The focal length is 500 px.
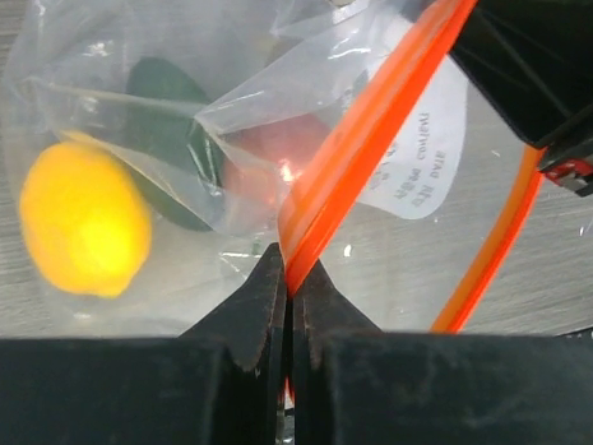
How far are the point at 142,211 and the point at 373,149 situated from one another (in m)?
0.207

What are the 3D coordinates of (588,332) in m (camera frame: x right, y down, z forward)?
(0.279, 0.105, 0.480)

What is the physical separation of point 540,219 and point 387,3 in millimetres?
339

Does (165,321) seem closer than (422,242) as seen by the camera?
Yes

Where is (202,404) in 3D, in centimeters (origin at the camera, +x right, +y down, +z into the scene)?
(-0.6, 1.2, 3.4)

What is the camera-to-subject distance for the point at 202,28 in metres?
0.316

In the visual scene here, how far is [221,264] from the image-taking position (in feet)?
1.142

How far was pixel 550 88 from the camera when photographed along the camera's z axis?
155 millimetres

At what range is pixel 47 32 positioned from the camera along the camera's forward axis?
0.288m

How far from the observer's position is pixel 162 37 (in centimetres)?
30.8

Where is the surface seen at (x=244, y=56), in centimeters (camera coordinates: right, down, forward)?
(-3.4, -10.9, 32.4)

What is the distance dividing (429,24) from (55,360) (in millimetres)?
117

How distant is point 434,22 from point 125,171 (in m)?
0.212

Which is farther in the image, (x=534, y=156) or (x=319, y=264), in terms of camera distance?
(x=534, y=156)

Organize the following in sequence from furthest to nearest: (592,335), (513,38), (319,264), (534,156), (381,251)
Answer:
(592,335) → (381,251) → (534,156) → (513,38) → (319,264)

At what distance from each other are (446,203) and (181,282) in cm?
21.5

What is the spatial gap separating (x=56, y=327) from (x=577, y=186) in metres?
0.301

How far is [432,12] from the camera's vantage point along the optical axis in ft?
0.414

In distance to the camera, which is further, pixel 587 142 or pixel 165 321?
pixel 165 321

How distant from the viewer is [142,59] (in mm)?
304

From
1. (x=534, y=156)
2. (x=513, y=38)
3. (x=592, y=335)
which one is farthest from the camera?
(x=592, y=335)

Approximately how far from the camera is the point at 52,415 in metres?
0.032

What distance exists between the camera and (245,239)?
1.143 ft
